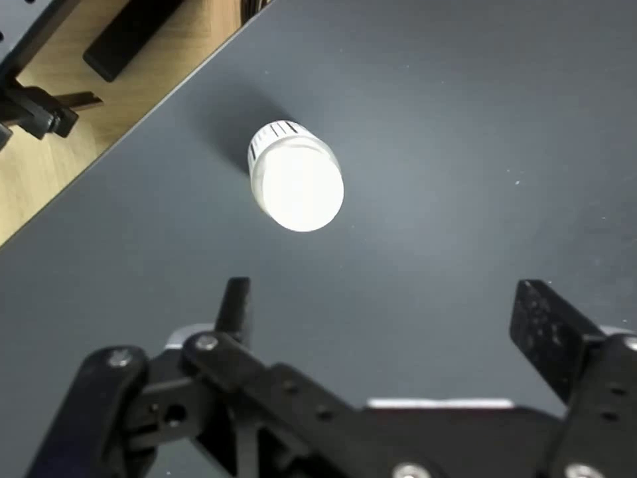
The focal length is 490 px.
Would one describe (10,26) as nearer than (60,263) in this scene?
Yes

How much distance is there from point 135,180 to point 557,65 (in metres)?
0.311

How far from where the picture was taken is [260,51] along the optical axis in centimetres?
32.2

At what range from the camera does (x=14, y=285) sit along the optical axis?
0.344 meters

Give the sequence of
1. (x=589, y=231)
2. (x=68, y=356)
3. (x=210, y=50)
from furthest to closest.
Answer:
(x=210, y=50)
(x=589, y=231)
(x=68, y=356)

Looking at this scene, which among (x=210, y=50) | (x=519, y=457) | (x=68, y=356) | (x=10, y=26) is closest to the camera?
(x=519, y=457)

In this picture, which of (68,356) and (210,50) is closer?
(68,356)

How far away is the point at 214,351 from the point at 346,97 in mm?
266

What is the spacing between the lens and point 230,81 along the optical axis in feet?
1.065

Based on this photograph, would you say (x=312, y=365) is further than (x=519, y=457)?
Yes

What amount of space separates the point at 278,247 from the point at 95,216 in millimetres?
133

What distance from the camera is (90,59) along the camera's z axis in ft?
3.090

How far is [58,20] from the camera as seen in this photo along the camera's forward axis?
31.1cm

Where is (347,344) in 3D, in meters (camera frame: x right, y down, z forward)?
(0.024, 0.088, 0.406)

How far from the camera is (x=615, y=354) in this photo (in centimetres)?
11.4

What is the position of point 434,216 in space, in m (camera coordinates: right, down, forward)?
(0.089, -0.018, 0.381)

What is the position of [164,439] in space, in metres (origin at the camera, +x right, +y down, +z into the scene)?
(-0.036, 0.047, 0.112)

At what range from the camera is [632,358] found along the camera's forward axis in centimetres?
11.3

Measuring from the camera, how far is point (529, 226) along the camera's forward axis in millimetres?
397

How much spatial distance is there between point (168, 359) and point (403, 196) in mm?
283

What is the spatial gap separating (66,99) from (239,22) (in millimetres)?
676

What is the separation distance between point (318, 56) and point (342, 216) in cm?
11.5

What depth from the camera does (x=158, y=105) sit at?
32.3 cm
